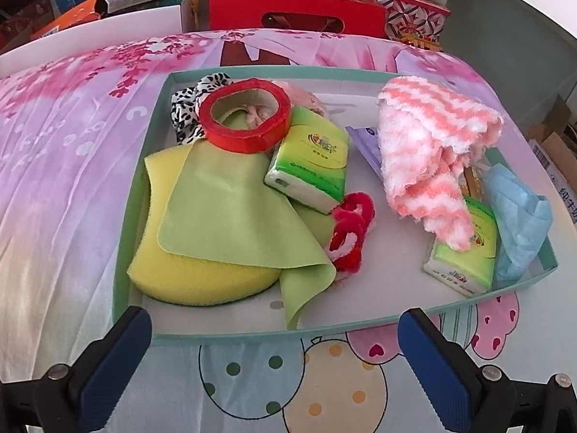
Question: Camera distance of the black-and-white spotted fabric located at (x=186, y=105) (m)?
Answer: approx. 0.197 m

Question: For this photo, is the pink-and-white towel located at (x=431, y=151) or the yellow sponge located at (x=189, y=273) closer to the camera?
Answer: the yellow sponge

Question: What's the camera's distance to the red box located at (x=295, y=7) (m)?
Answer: approx. 0.417 m

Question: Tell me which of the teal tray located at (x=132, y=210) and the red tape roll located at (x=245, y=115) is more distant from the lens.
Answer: the red tape roll

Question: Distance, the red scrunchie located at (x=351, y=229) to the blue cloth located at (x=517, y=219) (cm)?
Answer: approx. 10.7 cm

